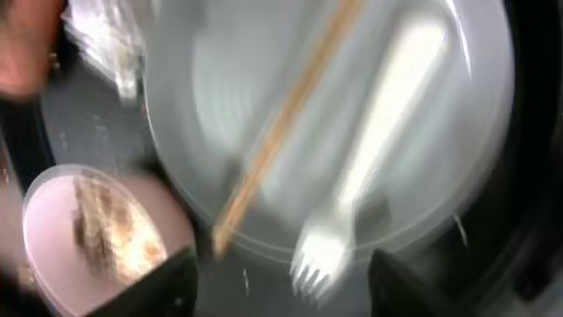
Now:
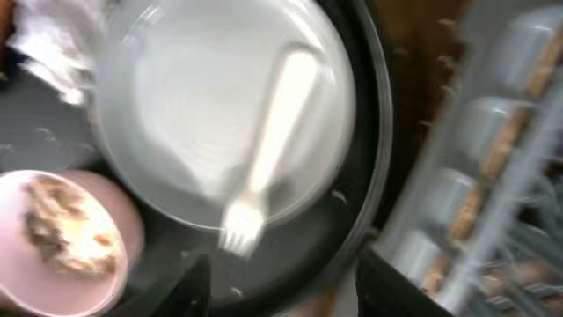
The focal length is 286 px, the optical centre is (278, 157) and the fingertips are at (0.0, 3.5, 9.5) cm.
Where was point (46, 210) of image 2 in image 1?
[92, 210]
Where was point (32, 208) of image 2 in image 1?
[79, 206]
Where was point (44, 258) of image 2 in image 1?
[88, 259]
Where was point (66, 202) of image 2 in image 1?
[113, 202]
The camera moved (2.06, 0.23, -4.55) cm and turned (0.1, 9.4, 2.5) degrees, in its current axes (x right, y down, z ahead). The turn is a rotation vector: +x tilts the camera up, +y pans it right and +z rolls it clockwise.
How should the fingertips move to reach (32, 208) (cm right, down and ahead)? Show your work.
Match in image 1: (79, 206)
Lens distortion: small
Corrected for the turn = (79, 206) rotated by (-0.1, -9.4, -2.5) degrees = (2, 225)
Parallax in x = 2 − 32 = -30 px
Pixels from centre = 2 − 278 = -276 px
Depth = (focal length × move right − pixels from centre × move ahead) / parallax = (286 × 2.06 − (-276) × (-4.55)) / (-30) = (589.16 − 1255.8) / (-30) = -666.64 / (-30) = 22.2 cm
Right of the camera ≈ -19.4 cm
Down from the camera ≈ 4.0 cm
From the fingertips = (right, down, depth) − fingertips = (-19.4, 4.0, 22.2) − (0.0, 3.5, 9.5) = (-19.4, 0.5, 12.7) cm
Would the fingertips close on that exact spot? no
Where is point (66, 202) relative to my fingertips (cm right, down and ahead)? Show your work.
Match in image 1: (113, 202)
Lens distortion: small, but there's too little parallax to triangulate reliably
Depth by eye ≈ 23.4 cm
Right of the camera ≈ -17.6 cm
Down from the camera ≈ 3.7 cm
From the fingertips = (right, down, depth) − fingertips = (-17.6, 3.7, 23.4) − (0.0, 3.5, 9.5) = (-17.6, 0.2, 13.9) cm
Would the fingertips close on that exact spot? no
